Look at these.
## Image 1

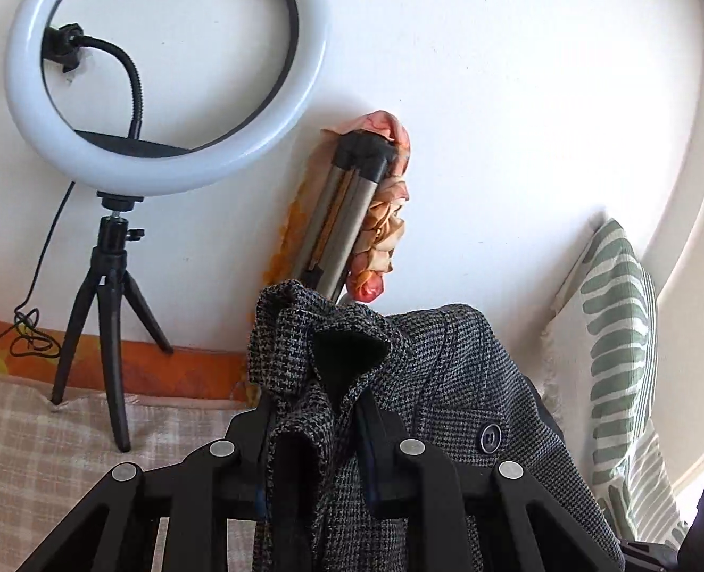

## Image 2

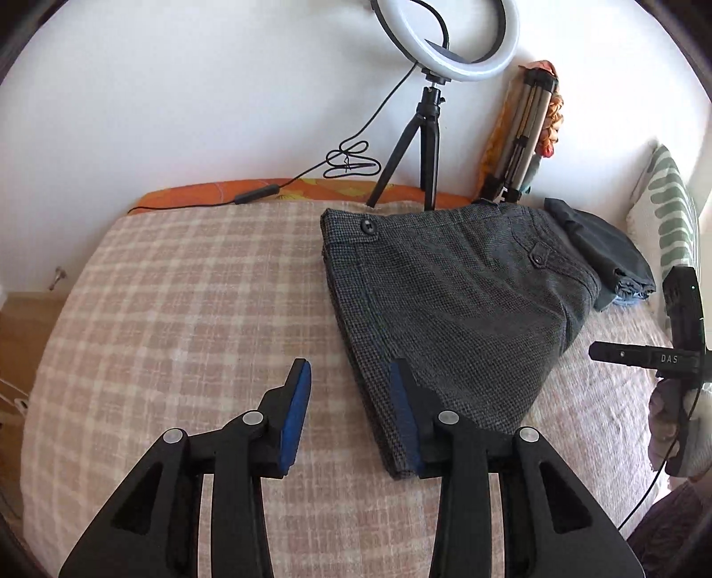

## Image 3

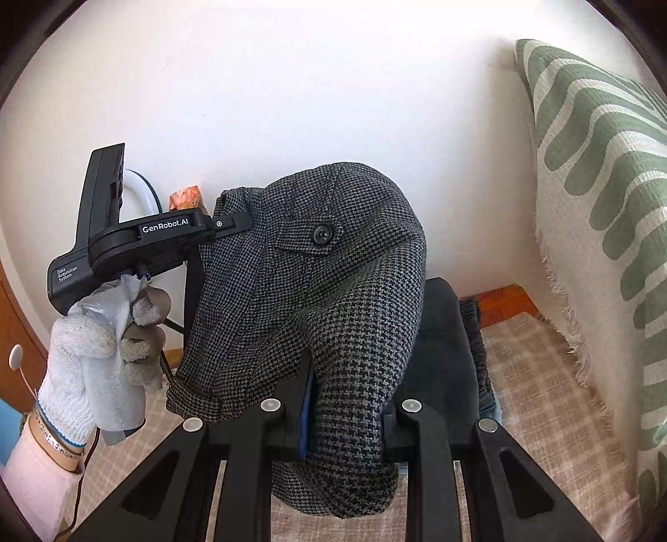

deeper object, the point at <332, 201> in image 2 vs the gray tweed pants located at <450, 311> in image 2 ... the point at <332, 201> in image 2
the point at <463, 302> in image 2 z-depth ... 24 cm
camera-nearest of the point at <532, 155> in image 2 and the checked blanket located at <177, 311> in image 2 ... the checked blanket located at <177, 311> in image 2
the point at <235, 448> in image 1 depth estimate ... 7 cm
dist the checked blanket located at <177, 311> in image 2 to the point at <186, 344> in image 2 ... 4 cm
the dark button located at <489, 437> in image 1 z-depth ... 14 cm
